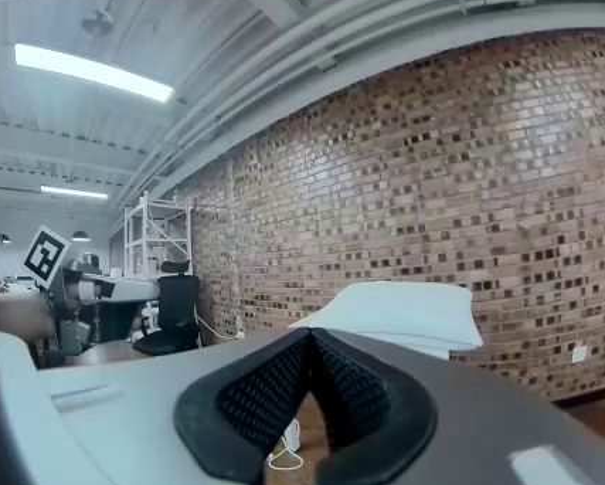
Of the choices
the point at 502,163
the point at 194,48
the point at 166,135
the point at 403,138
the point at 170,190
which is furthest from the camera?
the point at 170,190

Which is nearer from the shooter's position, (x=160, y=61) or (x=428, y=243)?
(x=428, y=243)

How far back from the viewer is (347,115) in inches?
54.41

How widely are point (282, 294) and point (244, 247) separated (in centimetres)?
60.6

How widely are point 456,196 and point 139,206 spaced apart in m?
3.047

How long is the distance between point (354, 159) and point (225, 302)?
187.7 centimetres

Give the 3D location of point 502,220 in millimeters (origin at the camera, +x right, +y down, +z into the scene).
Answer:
(1052, -99, 869)

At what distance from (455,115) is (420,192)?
1.727 feet

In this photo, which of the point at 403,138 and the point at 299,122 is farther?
the point at 299,122

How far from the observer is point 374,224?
1295 mm

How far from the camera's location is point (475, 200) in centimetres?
94.9

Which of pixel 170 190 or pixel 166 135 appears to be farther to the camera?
pixel 170 190

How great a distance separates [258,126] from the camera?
1.915m

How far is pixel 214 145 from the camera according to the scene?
2380 mm

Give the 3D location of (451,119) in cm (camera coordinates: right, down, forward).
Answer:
(88.1, -71.7, 98.6)

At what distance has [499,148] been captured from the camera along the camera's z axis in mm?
843

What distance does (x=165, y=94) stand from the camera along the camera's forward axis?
50.34 inches

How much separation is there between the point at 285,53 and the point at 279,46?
14.24 inches

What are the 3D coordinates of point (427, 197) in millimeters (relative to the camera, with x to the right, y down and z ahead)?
(720, -251, 1106)

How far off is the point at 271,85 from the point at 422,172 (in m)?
1.361

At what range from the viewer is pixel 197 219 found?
2571 mm

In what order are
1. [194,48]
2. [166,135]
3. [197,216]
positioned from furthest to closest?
[197,216] → [166,135] → [194,48]

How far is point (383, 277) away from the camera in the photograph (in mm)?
1268
